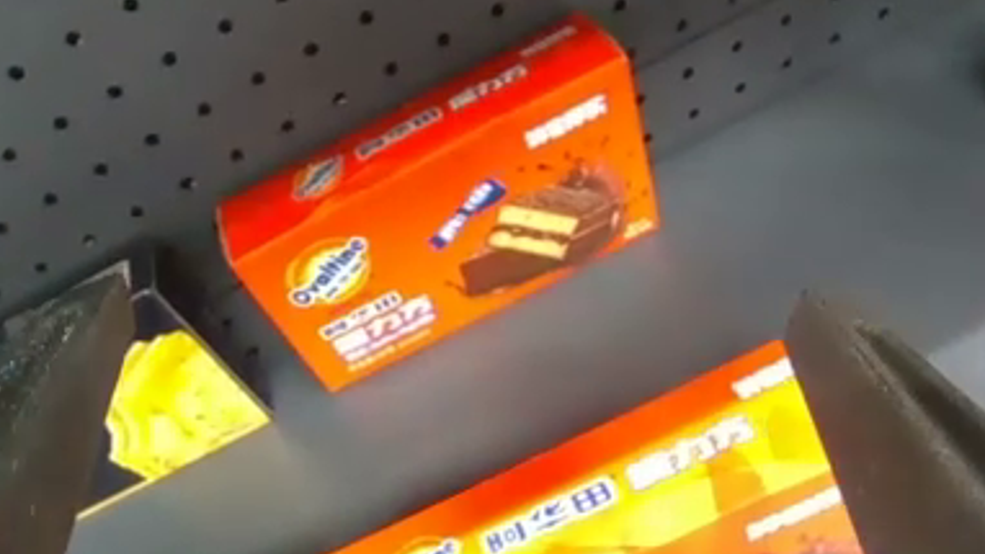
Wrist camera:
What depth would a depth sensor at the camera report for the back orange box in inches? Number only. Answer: 13.9
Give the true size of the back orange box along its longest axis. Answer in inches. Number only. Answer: 7.0
